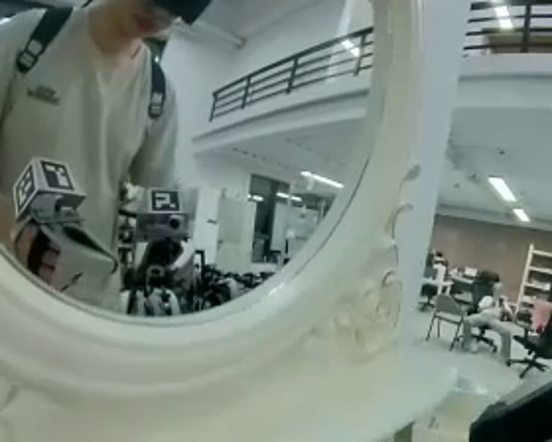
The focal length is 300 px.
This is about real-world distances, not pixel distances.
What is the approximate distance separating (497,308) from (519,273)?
3.377ft

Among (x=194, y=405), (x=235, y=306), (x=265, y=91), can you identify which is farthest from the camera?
(x=265, y=91)

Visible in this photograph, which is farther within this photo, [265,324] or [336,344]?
[336,344]

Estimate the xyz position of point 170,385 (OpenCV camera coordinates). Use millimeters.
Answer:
(-94, 124, 232)

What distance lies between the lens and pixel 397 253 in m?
0.431

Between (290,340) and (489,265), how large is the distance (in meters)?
5.167

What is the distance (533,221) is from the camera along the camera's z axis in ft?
12.373

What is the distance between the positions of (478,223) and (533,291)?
62.10 inches

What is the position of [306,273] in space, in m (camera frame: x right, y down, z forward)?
(0.033, 0.058, 0.343)

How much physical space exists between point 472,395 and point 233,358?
370mm

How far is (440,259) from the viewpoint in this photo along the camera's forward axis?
15.546 feet

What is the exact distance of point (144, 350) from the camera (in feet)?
0.729

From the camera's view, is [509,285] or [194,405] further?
[509,285]

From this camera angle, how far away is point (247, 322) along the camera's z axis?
0.934 ft

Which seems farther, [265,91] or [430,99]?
[265,91]

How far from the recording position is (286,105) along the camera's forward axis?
4.338 metres

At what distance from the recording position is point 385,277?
42.8cm

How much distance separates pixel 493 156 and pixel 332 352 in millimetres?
4016

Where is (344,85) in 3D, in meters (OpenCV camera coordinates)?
(0.694, -1.616, 3.530)

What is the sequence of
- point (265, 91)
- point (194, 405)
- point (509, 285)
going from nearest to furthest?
1. point (194, 405)
2. point (509, 285)
3. point (265, 91)

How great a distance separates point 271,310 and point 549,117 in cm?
286.5

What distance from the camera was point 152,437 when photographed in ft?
0.753

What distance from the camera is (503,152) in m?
2.986
